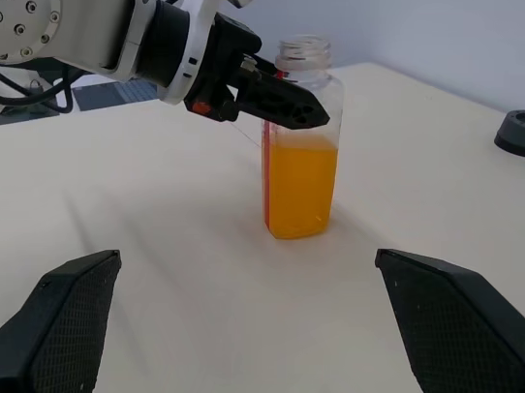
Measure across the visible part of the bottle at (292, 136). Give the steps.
True size ~ 5.8 cm
Endpoints: (264, 134), (338, 141)
Apparent size = sqrt((338 - 264)**2 + (141 - 134)**2) = 74 px
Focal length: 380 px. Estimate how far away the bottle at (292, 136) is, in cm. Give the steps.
Depth = focal length * true size / apparent size = 380 * 5.8 / 74 = 29.8 cm
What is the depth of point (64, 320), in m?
0.068
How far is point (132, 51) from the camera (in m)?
0.227
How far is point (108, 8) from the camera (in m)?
0.211
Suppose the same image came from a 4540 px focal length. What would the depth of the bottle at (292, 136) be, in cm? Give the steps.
Depth = focal length * true size / apparent size = 4540 * 5.8 / 74 = 355.8 cm
